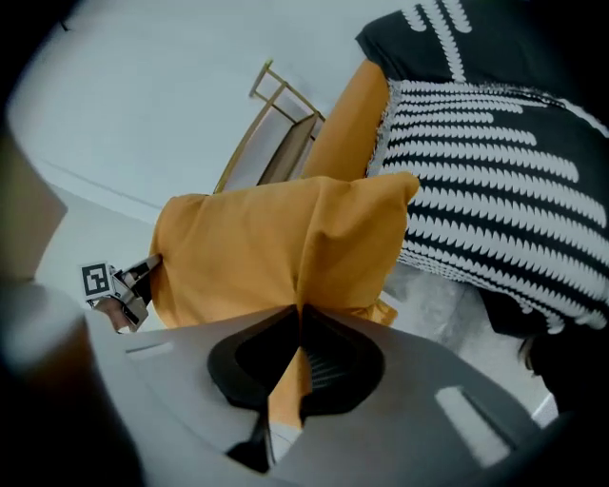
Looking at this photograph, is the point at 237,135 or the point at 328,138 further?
the point at 237,135

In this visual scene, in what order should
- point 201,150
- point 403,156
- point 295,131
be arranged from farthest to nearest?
1. point 295,131
2. point 201,150
3. point 403,156

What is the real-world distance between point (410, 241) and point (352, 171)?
0.225 meters

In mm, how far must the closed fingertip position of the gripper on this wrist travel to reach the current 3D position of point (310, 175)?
302

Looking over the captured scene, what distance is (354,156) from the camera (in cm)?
33.5

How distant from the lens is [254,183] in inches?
33.69

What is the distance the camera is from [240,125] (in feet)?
2.184

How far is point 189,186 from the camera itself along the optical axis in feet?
2.107

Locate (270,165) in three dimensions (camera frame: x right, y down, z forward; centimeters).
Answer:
(-20.6, -46.5, 82.1)

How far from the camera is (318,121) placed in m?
0.633

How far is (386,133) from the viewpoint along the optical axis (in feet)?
1.116

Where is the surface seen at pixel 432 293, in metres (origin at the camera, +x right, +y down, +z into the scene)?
(0.524, 0.217, 0.455)

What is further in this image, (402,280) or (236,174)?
(236,174)

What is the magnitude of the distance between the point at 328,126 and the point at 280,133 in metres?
0.665

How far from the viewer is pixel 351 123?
11.70 inches

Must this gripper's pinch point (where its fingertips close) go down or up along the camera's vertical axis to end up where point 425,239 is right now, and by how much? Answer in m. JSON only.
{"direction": "up", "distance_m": 0.055}

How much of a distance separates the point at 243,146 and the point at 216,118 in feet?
1.301

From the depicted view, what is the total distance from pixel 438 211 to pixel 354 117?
30.3cm

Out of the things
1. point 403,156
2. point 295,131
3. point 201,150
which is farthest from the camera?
point 295,131

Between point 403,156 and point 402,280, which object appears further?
point 402,280

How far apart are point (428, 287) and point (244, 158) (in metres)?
1.143

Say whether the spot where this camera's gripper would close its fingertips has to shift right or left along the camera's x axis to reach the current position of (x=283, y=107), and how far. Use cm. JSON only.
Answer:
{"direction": "left", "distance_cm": 11.9}

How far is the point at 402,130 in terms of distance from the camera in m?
0.311

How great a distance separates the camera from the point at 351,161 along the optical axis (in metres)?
0.336

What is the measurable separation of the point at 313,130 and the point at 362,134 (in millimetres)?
482

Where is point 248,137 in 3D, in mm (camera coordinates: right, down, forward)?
(-220, -411, 485)

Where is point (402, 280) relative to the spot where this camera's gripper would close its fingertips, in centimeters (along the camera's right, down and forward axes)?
(44.2, 12.3, 44.6)
